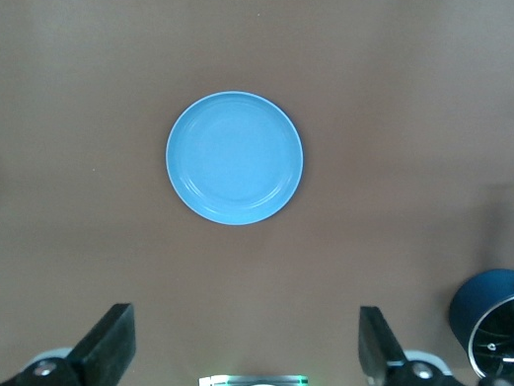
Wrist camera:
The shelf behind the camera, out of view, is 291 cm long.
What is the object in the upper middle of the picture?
It is a round, light blue plate.
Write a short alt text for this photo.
Robot gripper view of a brown surface with a round blue plate on it and a dark blue cylindrical object at the right edge.
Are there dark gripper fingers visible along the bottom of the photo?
Yes, two dark gripper fingers reach in from the bottom edge.
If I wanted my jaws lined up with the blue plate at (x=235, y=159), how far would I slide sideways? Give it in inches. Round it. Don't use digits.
Two inches to the left.
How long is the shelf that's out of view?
The shelf is 291 cm long.
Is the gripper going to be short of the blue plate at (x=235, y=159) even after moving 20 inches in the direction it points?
No.
